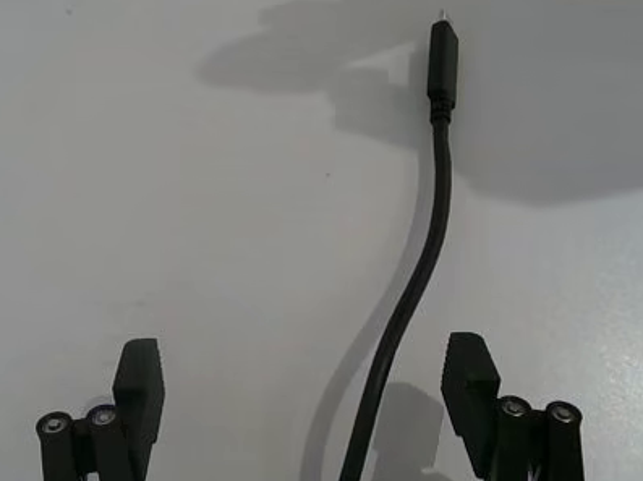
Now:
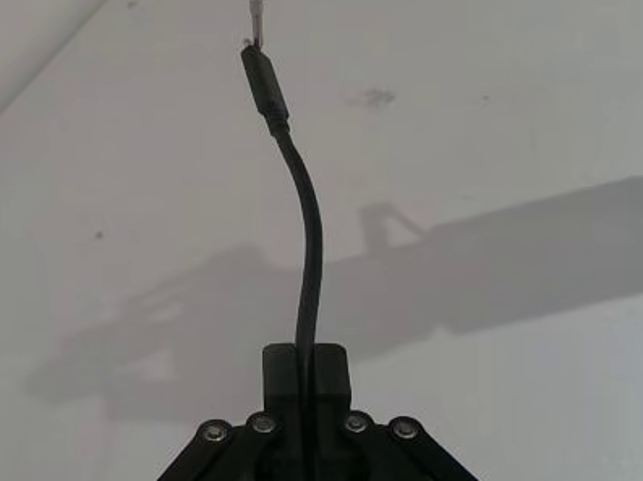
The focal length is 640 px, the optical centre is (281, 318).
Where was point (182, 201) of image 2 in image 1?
out of view
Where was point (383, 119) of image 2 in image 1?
out of view
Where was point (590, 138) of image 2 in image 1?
out of view
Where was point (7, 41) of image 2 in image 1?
out of view
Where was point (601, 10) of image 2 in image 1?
out of view
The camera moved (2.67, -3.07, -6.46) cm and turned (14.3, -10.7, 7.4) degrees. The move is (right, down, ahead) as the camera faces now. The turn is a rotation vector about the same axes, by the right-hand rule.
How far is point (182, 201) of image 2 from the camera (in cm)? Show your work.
Same point in image 1: out of view, so can't triangulate
Estimated depth: about 42.5 cm
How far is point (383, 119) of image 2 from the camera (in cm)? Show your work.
Same point in image 1: out of view, so can't triangulate
Estimated depth: about 41.5 cm
